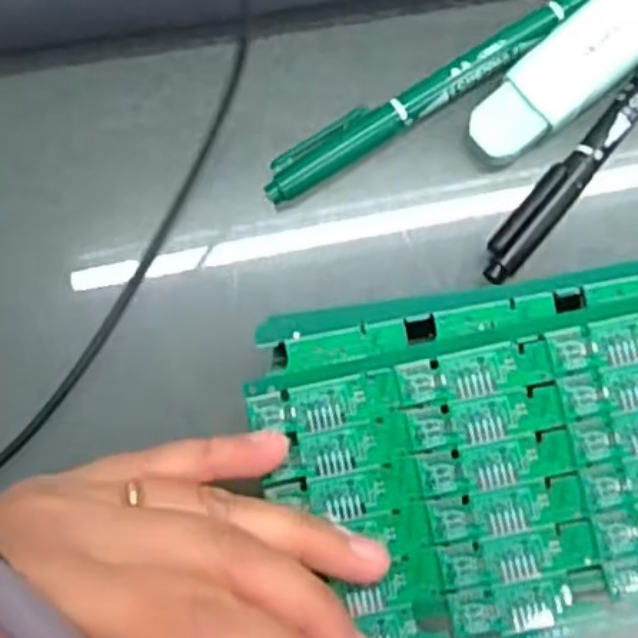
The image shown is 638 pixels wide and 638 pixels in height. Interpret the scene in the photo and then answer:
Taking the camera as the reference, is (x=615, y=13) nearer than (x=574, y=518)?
No

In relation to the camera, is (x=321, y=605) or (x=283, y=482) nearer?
(x=321, y=605)

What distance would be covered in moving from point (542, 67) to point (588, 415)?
0.111 meters

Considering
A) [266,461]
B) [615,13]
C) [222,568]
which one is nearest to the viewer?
[222,568]

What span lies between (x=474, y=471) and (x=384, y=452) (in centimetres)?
2.6

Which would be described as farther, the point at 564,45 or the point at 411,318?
the point at 564,45

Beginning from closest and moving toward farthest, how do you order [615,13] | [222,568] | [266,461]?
[222,568], [266,461], [615,13]

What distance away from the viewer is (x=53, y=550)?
188 millimetres

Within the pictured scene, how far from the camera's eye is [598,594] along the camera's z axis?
0.235 meters

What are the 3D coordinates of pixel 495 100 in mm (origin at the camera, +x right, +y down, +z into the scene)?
(57, -69, 275)

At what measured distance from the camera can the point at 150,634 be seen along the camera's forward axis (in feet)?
0.593

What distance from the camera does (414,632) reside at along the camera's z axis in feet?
0.772

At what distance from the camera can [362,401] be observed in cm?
24.4

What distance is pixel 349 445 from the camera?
0.795ft

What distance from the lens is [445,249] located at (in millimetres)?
291

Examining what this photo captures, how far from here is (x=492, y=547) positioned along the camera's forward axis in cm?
23.8

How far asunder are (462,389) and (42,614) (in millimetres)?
127

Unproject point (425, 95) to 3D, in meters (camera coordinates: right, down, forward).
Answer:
(0.035, -0.073, 0.281)

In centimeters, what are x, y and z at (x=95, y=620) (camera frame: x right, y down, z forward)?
(-4.7, 6.3, 17.8)

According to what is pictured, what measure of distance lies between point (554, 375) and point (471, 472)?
36 millimetres

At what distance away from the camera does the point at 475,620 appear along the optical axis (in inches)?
9.27

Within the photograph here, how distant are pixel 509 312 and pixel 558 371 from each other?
2.1 centimetres

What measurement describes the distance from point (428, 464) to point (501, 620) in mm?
47
